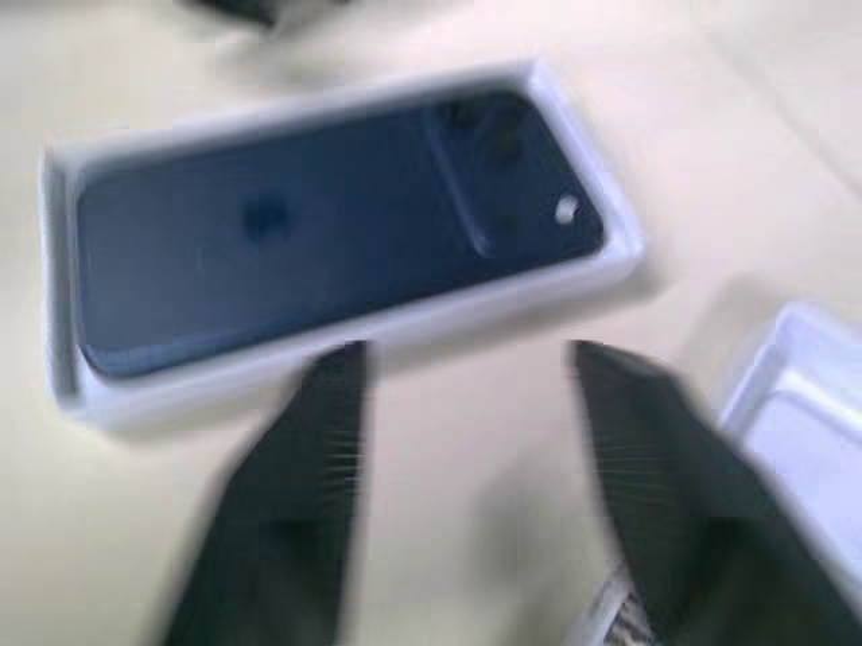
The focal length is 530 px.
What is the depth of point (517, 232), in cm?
17.3
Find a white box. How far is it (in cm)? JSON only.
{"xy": [97, 400], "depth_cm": 14.6}
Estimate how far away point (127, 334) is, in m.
0.146
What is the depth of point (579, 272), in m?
0.170
